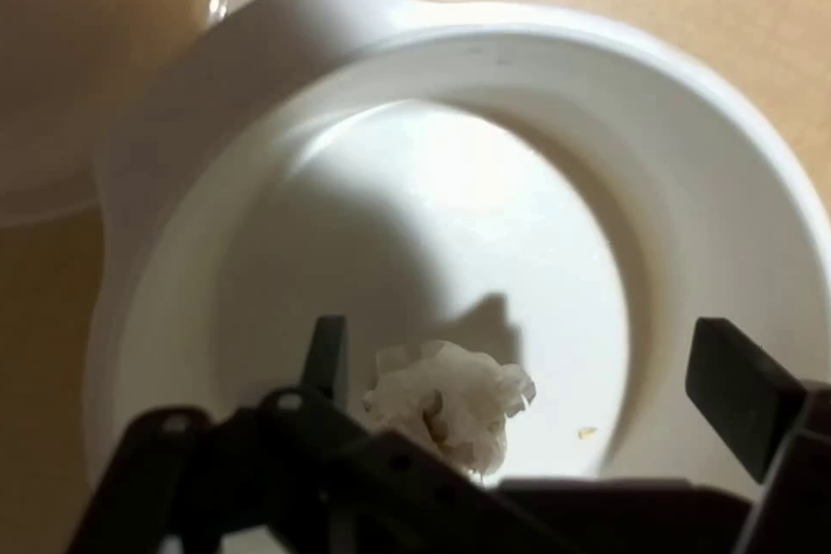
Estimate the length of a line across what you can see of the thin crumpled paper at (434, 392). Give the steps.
True span: about 5.4 cm
Edges: (375, 363), (506, 427)
Span in the image = sqrt((506 - 375)^2 + (427 - 363)^2) = 146 px
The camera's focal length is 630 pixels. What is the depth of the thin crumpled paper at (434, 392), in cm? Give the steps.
Distance = focal length * true span / span in the image = 630 * 5.4 / 146 = 23.3 cm
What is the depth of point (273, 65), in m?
0.145
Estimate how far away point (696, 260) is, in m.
0.235
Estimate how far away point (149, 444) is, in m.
0.102
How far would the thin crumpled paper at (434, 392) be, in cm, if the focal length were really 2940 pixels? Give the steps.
Distance = focal length * true span / span in the image = 2940 * 5.4 / 146 = 108.7 cm
